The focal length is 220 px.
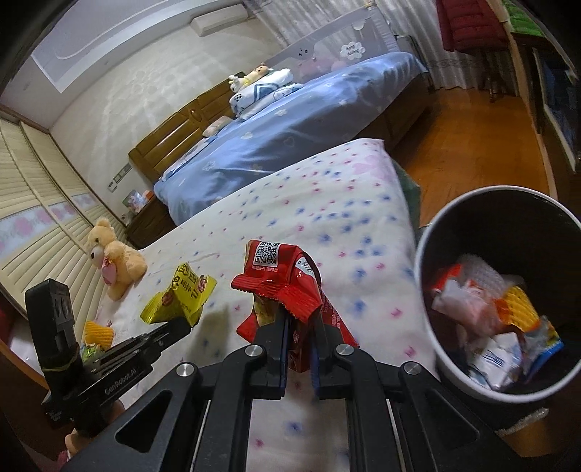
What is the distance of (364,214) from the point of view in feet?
0.64

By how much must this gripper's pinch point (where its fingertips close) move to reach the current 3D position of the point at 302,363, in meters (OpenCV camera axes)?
(0.002, 0.020, -0.028)

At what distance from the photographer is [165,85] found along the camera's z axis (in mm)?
1674

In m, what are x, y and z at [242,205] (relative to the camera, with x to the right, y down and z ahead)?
(-0.089, -0.075, 0.365)

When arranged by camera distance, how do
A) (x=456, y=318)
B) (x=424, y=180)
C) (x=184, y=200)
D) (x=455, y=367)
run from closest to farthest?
(x=455, y=367), (x=456, y=318), (x=184, y=200), (x=424, y=180)

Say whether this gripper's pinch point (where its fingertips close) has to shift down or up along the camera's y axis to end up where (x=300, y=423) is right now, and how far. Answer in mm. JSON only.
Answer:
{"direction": "down", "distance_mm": 72}

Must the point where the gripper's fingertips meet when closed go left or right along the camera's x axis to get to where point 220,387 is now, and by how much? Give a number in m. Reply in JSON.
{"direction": "left", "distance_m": 0.023}

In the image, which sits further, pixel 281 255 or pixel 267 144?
pixel 267 144

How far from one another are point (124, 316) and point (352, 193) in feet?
1.67

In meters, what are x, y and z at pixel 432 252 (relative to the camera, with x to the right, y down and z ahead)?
(0.122, 0.002, 0.173)

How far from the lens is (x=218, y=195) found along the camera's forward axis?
54.8 cm

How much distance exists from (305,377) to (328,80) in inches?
42.19

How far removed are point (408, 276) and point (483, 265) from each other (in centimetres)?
13.4

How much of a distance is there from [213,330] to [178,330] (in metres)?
0.04

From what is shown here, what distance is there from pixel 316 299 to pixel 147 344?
147mm

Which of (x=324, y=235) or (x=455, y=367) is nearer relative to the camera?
(x=455, y=367)

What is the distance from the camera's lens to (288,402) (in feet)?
0.40

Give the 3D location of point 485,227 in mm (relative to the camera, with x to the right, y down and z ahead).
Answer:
(202, -24, 174)

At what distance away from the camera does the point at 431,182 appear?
31.69 inches

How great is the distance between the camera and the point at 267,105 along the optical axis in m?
1.44

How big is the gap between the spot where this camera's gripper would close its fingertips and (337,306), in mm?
39

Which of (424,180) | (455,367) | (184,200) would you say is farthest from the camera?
(424,180)

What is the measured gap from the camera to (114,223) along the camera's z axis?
171.7cm

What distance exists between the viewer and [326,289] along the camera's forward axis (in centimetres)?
16.9

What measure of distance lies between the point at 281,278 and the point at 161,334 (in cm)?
13.5

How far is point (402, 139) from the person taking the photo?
109.2 centimetres

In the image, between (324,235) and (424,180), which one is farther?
(424,180)
